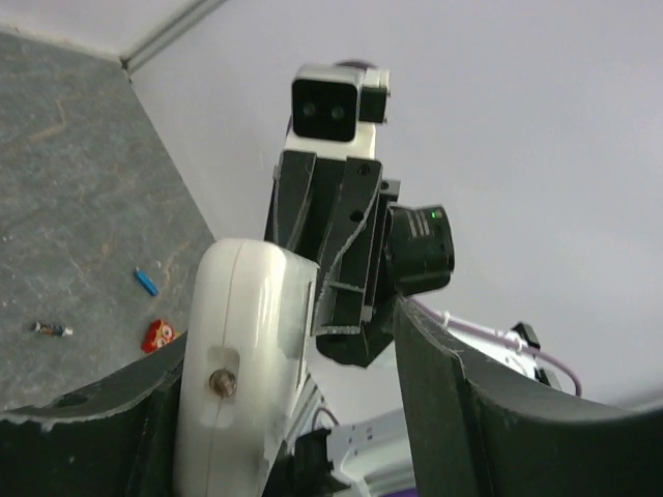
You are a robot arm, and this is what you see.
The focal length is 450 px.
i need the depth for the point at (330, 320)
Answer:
241 mm
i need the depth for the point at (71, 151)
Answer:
625 mm
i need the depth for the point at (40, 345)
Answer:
464 mm
